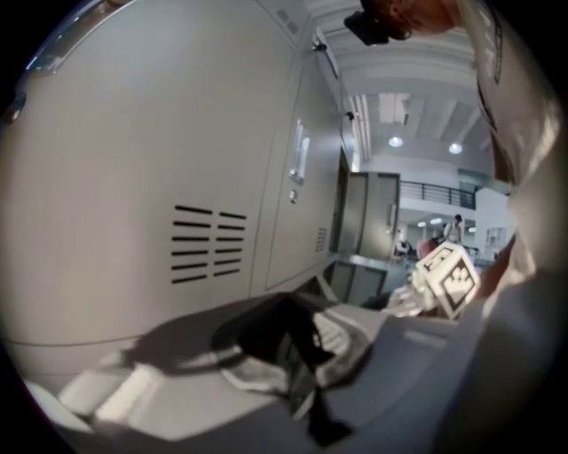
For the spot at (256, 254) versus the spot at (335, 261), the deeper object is the spot at (335, 261).
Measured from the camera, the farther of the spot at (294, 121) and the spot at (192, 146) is the spot at (294, 121).
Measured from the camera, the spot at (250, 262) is 15 cm away.
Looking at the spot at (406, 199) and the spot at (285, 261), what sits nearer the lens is the spot at (285, 261).
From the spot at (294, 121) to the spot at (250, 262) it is 21 cm.
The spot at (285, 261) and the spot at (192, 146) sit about 19 cm from each other.
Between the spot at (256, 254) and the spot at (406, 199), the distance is 722 cm.
